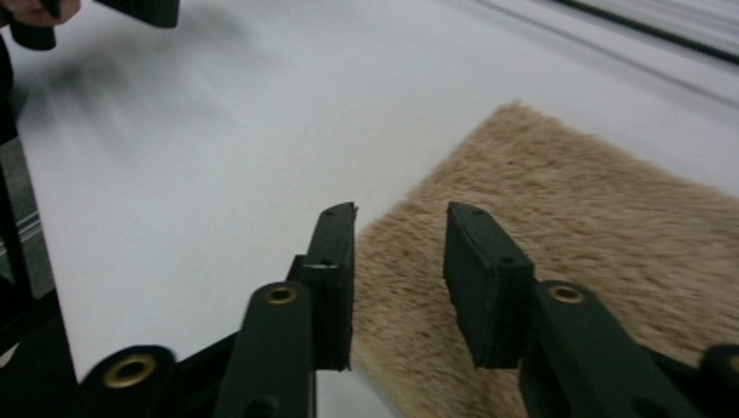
depth to point <284, 209>: 18.2 centimeters.
sensor-to-point <394, 218> distance: 14.8 centimeters.
farther from camera (point <107, 25> vs point <506, 126>): Point <107, 25>.
depth reading for point <391, 96>: 21.4 centimeters.
distance camera to point <335, 54>: 24.5 centimeters.
